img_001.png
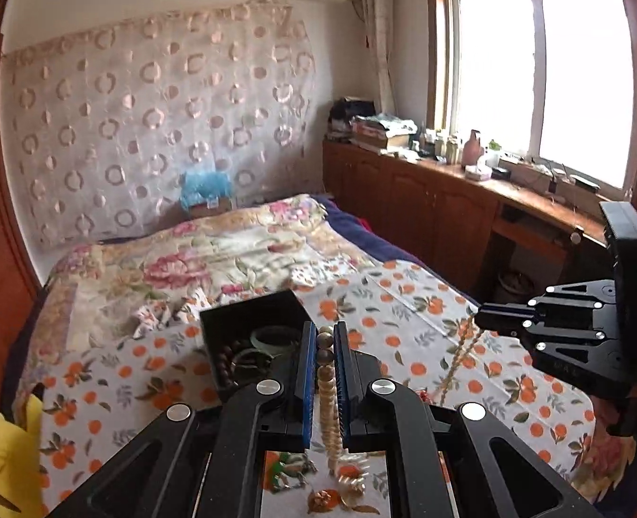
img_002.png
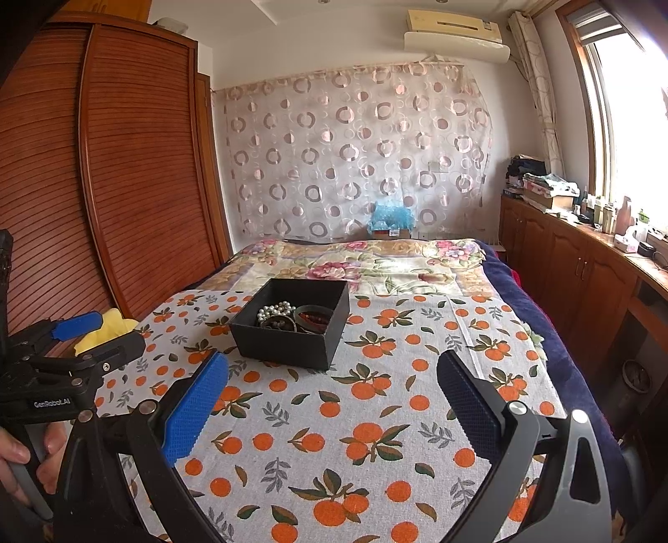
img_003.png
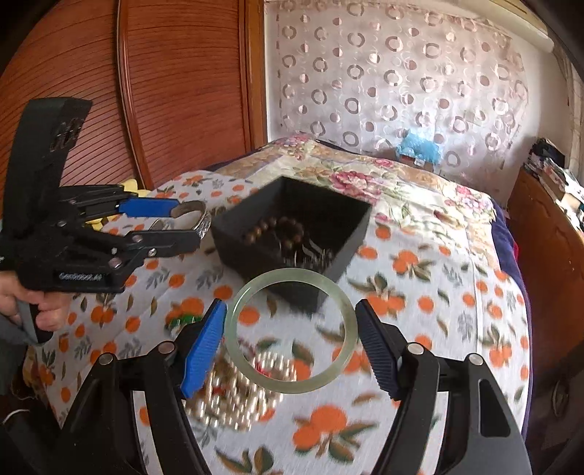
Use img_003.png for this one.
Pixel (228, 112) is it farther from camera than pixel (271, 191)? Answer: Yes.
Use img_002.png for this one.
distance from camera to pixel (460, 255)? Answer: 123.1 centimeters.
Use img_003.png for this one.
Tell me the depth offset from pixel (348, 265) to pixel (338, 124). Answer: Pixel (338, 124) sits 155.2 centimeters further back.
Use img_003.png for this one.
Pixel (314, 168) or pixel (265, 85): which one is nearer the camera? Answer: Pixel (314, 168) is in front.
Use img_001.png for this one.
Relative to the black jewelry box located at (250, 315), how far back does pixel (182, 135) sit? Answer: Pixel (182, 135) sits 133.1 centimeters further back.
